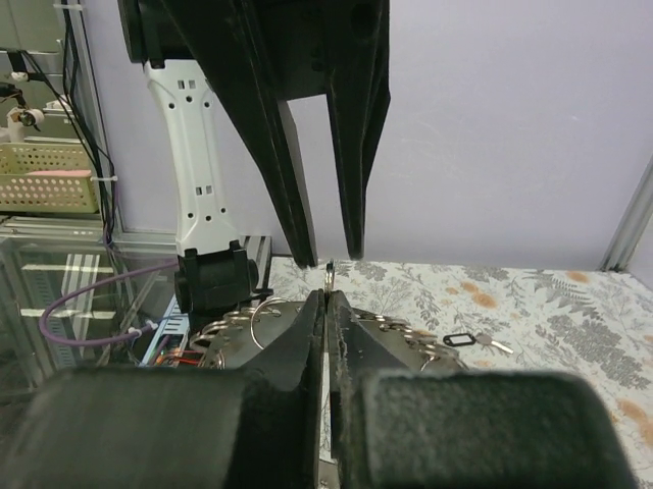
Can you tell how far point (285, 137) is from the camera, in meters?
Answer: 0.13 m.
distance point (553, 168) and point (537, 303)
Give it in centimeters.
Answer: 26 cm.
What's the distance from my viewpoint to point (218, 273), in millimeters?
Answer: 433 mm.
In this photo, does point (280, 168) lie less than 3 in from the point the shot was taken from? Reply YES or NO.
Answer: NO.
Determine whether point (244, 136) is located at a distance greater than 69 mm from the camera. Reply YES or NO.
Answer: YES.
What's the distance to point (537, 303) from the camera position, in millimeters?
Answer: 664 mm.
